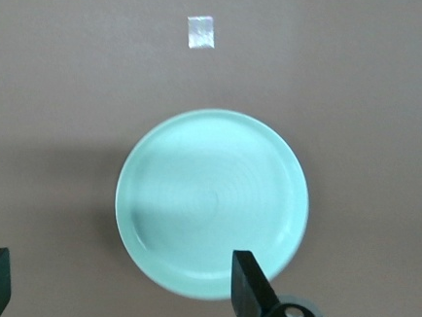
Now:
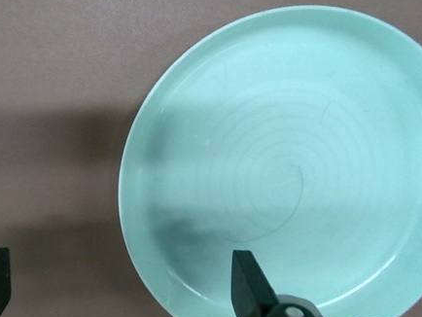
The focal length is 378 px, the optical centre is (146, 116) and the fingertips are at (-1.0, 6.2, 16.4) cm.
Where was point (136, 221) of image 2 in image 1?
[124, 210]
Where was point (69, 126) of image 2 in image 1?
[90, 155]
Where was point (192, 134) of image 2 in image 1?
[159, 168]
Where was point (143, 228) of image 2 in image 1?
[127, 214]
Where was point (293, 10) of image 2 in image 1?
[216, 111]
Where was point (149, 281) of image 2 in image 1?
[126, 242]
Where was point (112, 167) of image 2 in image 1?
[112, 179]
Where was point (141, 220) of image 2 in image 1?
[127, 210]
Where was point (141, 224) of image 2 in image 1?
[127, 212]
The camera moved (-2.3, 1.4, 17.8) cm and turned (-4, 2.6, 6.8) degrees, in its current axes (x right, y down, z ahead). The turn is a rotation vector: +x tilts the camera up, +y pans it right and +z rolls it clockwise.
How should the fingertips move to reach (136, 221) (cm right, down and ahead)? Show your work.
Match in image 1: (124, 210)
Lens distortion: small
Without the rotation = (124, 210) rotated by (4, -2.6, -6.8) degrees = (117, 186)
Parallax in y = 186 - 221 = -35 px
Pixels from centre = 186 - 116 = 70 px
Depth = (focal length * move down - pixels from centre * move ahead) / parallax = (378 * 1.4 - 70 * 17.8) / (-35) = (529.2 - 1246) / (-35) = -716.8 / (-35) = 20.5 cm
Right of the camera = (x - centre x) * depth / focal length = (136 - 146) * 20.5 / 378 = -0.5 cm
Down from the camera = (y - centre y) * depth / focal length = (221 - 116) * 20.5 / 378 = 5.7 cm
From the fingertips = (right, down, depth) - fingertips = (-0.5, 5.7, 20.5) - (-1.0, 6.2, 16.4) = (0.5, -0.5, 4.1) cm
If I closed now, would that point be between the fingertips? no
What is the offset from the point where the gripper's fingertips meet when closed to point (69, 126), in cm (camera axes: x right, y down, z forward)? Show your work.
Match in image 1: (90, 155)
Lens distortion: small, but the shift is too small to rely on once the turn is undone
Depth by eye: about 19.7 cm
Right of the camera = (x - centre x) * depth / focal length = (69 - 146) * 19.7 / 378 = -4.0 cm
Down from the camera = (y - centre y) * depth / focal length = (126 - 116) * 19.7 / 378 = 0.5 cm
From the fingertips = (right, down, depth) - fingertips = (-4.0, 0.5, 19.7) - (-1.0, 6.2, 16.4) = (-3.0, -5.7, 3.3) cm
If I closed now, would that point be between the fingertips? no
